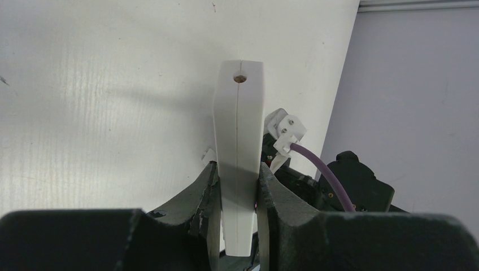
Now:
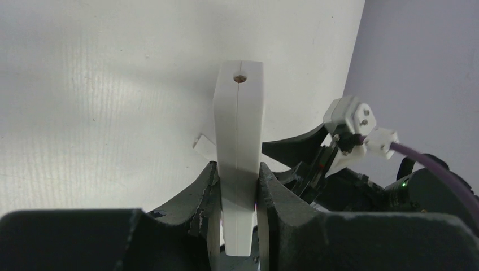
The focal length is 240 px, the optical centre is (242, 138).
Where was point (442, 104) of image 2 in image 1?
[423, 124]
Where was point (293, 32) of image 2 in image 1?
[288, 55]
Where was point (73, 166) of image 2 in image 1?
[88, 172]
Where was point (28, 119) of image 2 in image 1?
[54, 128]
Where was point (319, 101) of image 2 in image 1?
[310, 119]
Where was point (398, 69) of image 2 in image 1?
[383, 91]
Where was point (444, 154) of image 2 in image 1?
[426, 172]
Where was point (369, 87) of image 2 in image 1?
[356, 106]
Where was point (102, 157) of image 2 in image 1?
[114, 165]
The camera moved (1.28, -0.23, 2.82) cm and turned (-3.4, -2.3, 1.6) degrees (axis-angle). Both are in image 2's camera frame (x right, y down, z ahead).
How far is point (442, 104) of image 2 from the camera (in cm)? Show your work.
In image 1: (423, 124)
Lens distortion: too large to triangulate
Estimated depth ≈ 66.0 cm
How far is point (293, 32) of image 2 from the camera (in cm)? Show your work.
In image 1: (288, 55)
Lens distortion: small
Without the rotation = (288, 55) rotated by (3.4, 2.3, -1.6) degrees = (297, 36)
Disparity in x = 297 - 293 = 4 px, too small to triangulate
Estimated depth ≈ 46.0 cm
